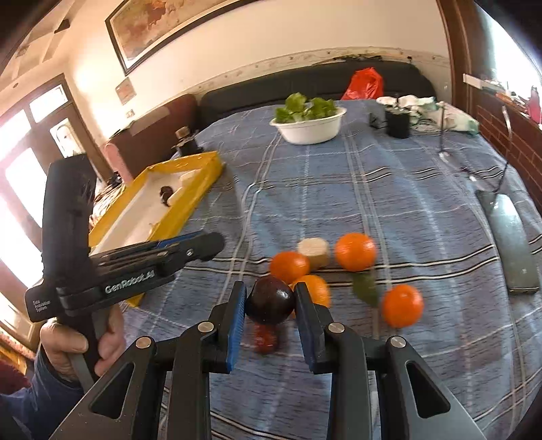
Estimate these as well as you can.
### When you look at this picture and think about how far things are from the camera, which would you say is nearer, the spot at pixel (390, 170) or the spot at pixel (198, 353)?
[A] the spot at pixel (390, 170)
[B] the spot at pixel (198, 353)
B

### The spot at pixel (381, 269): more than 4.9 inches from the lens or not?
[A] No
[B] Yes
B

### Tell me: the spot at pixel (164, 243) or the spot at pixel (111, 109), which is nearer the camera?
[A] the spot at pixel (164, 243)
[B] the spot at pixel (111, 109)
A

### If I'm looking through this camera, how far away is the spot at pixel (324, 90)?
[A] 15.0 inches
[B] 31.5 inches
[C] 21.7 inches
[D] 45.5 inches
D

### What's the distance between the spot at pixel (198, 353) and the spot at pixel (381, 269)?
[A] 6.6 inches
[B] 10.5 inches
A

